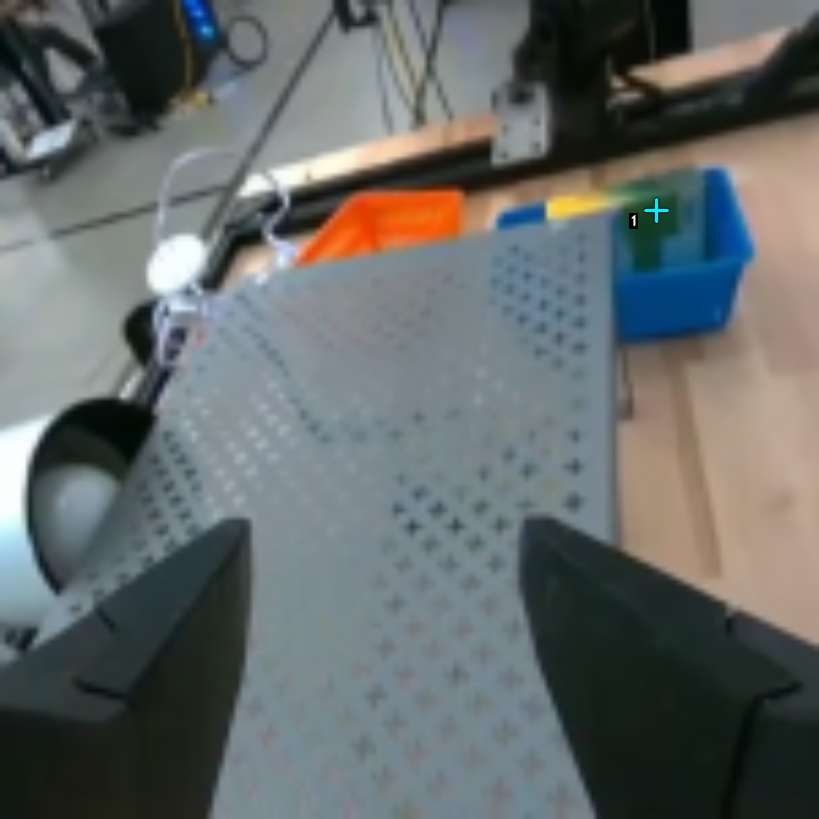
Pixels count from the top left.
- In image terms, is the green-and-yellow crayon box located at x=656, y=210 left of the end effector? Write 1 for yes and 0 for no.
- 0
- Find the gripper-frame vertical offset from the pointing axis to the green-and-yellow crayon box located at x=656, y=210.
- 0.8 inches up
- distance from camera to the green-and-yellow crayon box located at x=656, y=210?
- 18.4 inches
